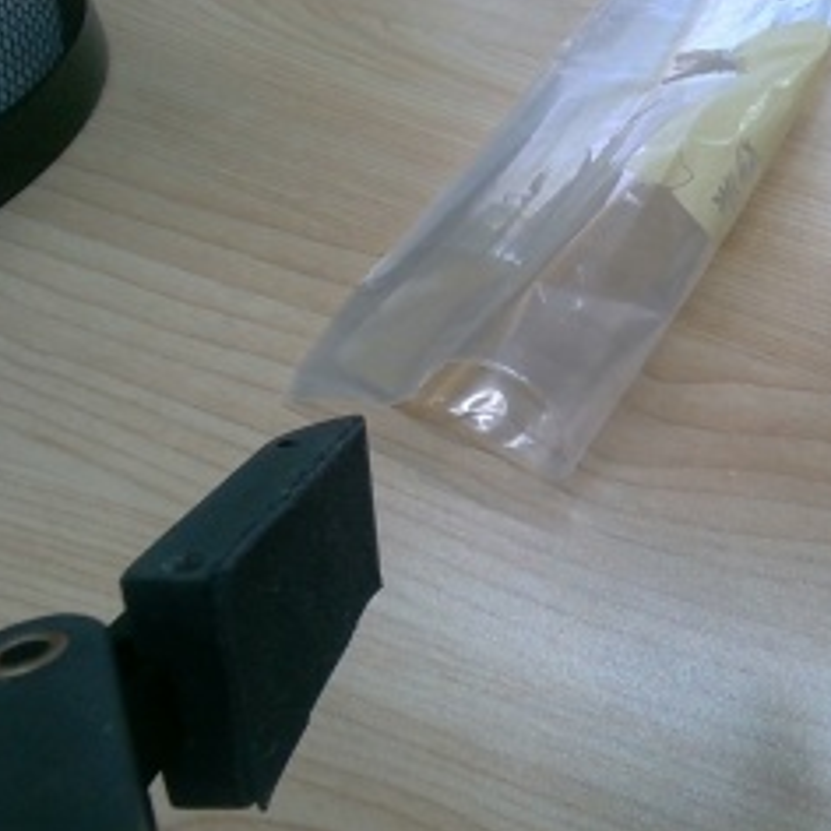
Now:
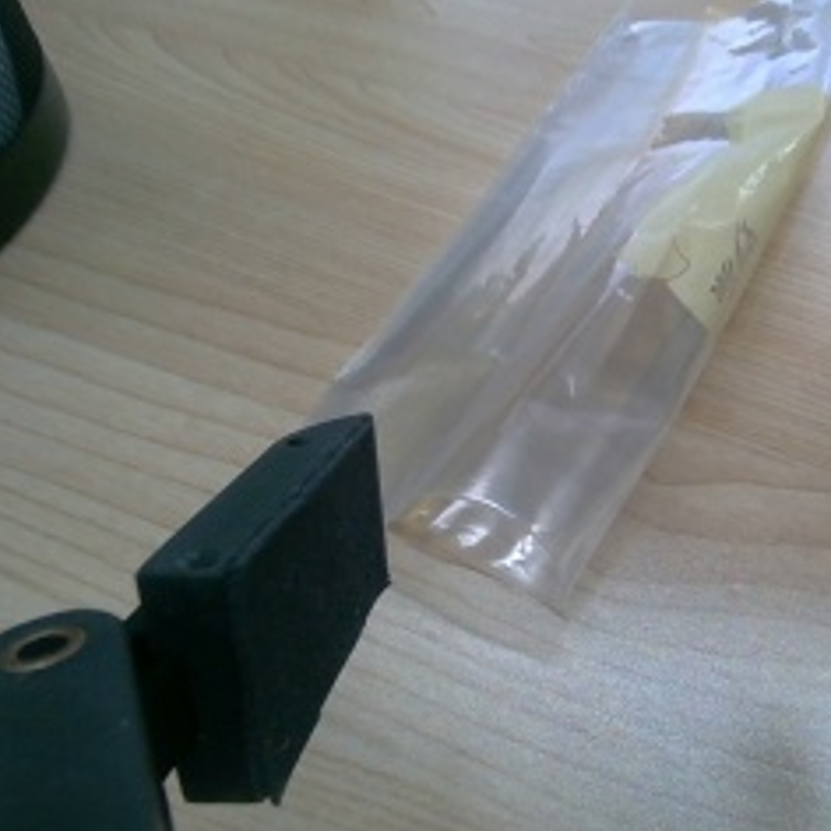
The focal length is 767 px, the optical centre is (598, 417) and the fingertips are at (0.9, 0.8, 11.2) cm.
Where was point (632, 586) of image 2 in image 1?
[633, 468]
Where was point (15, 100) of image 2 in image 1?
[57, 32]
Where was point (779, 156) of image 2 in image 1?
[781, 85]
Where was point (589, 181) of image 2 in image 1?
[602, 112]
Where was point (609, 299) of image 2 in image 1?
[617, 201]
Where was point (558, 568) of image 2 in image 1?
[564, 451]
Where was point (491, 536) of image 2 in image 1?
[502, 422]
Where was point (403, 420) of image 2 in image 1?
[422, 316]
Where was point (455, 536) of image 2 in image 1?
[469, 422]
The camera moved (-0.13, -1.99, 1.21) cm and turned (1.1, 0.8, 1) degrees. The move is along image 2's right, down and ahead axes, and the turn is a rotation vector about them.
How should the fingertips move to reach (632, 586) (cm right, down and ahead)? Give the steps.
In image 1: (633, 468)
Lens distortion: small
Without the rotation = (633, 468) rotated by (-1.1, -0.8, -1) degrees = (623, 482)
Shift in y = 482 − 586 = -104 px
Pixels from centre = 482 − 417 = 65 px
Depth = (focal length × move down − pixels from centre × move ahead) / shift = (767 × (-1.99) − 65 × 1.21) / (-104) = (-1526.33 − 78.65) / (-104) = -1604.98 / (-104) = 15.4 cm
Right of the camera = (x − centre x) × depth / focal length = (632 − 598) × 15.4 / 767 = 0.7 cm
Down from the camera = (y − centre y) × depth / focal length = (586 − 417) × 15.4 / 767 = 3.4 cm
From the fingertips = (right, down, depth) − fingertips = (0.7, 3.4, 15.4) − (0.9, 0.8, 11.2) = (-0.2, 2.6, 4.2) cm
If I closed now, would that point be between the fingertips? no
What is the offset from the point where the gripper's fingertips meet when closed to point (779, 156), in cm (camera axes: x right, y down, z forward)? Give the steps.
In image 1: (781, 85)
Lens distortion: small
Without the rotation = (781, 85) rotated by (-1.1, -0.8, -1) degrees = (763, 100)
Shift in y = 100 − 156 = -56 px
Pixels from centre = 100 − 417 = -317 px
Depth = (focal length × move down − pixels from centre × move ahead) / shift = (767 × (-1.99) − (-317) × 1.21) / (-56) = (-1526.33 − (-383.57)) / (-56) = -1142.76 / (-56) = 20.4 cm
Right of the camera = (x − centre x) × depth / focal length = (779 − 598) × 20.4 / 767 = 4.8 cm
Down from the camera = (y − centre y) × depth / focal length = (156 − 417) × 20.4 / 767 = -6.9 cm
From the fingertips = (right, down, depth) − fingertips = (4.8, -6.9, 20.4) − (0.9, 0.8, 11.2) = (3.9, -7.7, 9.2) cm
If I closed now, would that point be between the fingertips? no
